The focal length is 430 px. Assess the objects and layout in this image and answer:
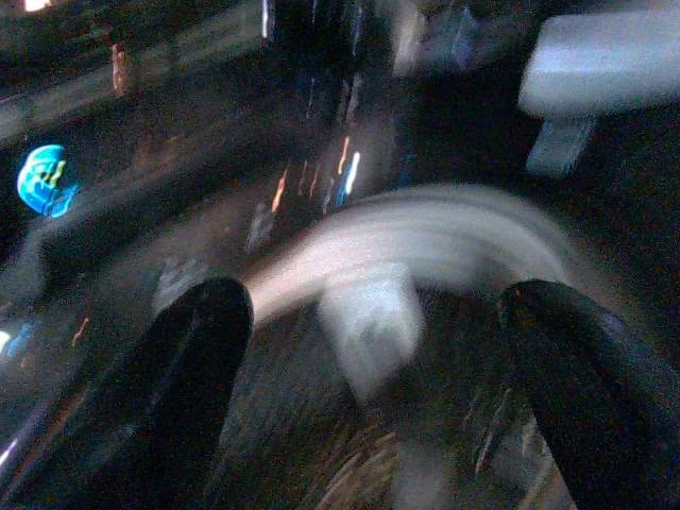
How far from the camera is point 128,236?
317 mm

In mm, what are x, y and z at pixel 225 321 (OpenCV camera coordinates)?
(-24, 13, 89)

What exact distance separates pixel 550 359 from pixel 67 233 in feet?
1.033

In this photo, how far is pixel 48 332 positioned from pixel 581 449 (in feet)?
1.115

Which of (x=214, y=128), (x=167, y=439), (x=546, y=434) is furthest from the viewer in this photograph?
(x=214, y=128)

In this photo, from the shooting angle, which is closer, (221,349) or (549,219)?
(221,349)

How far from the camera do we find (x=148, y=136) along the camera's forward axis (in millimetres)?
300

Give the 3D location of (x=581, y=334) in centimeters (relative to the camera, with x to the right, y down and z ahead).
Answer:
(4.0, 1.3, 7.2)

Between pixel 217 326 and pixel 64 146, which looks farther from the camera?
pixel 64 146

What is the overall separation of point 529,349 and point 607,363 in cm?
2.5

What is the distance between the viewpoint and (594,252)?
32.9cm

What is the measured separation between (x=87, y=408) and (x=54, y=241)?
284 mm

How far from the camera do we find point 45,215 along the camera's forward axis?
0.936ft

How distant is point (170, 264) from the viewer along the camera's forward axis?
346mm

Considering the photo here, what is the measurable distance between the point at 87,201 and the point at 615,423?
32.3 cm

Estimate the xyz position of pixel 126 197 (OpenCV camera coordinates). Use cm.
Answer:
(-15.4, -4.3, 30.7)

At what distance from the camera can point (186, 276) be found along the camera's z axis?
1.188 ft

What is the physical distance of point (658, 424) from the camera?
0.183 feet

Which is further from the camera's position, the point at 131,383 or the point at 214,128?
the point at 214,128

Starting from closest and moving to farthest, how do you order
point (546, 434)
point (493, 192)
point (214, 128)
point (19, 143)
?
point (546, 434) < point (19, 143) < point (214, 128) < point (493, 192)

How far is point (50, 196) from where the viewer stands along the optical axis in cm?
28.4

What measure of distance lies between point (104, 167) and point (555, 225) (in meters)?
0.346

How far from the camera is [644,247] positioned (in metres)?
0.292
